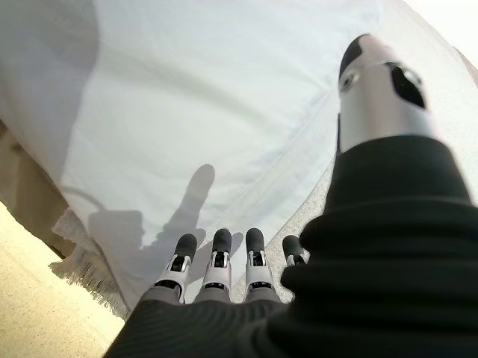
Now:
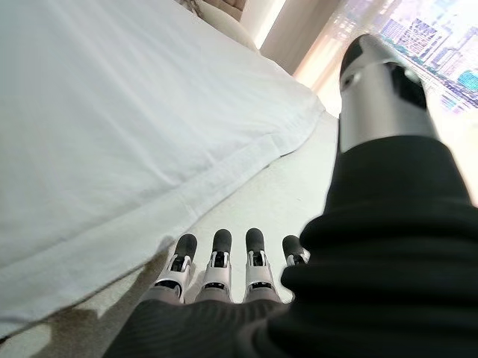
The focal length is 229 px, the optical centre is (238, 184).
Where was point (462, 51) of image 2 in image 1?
out of view
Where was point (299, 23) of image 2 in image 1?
out of view
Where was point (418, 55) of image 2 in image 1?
out of view
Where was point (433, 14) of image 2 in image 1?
out of view
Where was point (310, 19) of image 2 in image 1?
out of view
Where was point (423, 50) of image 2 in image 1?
out of view
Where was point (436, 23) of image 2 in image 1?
out of view
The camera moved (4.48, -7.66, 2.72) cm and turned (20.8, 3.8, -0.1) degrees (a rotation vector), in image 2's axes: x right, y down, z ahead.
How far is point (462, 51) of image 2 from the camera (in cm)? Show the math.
Match in image 1: out of view, so can't triangulate
Depth by eye: about 135.9 cm
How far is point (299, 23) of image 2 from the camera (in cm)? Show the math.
Match in image 1: out of view, so can't triangulate
Depth by eye: about 169.4 cm
